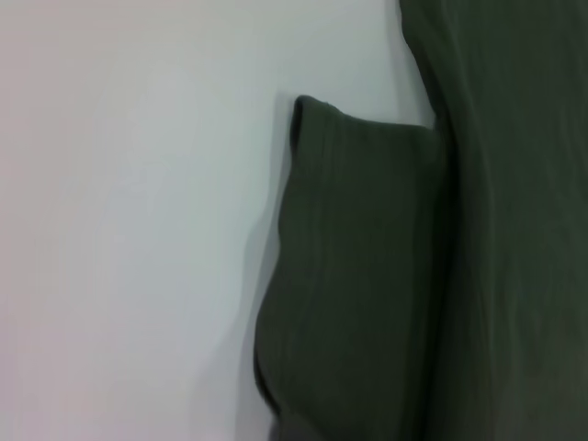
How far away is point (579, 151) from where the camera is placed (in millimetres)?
345

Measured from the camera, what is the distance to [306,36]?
10.24 inches

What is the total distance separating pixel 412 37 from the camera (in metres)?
0.301

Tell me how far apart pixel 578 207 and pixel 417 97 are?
0.395 ft

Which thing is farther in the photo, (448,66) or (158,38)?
(448,66)

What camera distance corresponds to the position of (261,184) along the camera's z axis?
0.226 metres

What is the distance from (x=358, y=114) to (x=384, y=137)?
0.67 inches

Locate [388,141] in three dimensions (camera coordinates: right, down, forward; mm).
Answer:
(48, -39, 269)

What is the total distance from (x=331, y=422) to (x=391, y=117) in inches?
5.77

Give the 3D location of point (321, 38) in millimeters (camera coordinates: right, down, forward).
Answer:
(16, -87, 264)

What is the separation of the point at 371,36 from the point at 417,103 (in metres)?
0.041

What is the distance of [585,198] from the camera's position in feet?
1.091

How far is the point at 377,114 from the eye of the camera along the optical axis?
0.270m

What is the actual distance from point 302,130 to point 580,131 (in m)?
0.206

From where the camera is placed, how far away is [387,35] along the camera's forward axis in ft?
0.958

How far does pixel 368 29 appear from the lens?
285mm

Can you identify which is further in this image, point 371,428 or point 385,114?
point 385,114

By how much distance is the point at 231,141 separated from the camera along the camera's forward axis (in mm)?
225

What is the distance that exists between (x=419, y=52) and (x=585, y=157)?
0.131 m

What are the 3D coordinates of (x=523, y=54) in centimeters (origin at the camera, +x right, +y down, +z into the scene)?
(14.6, -10.5, 35.1)
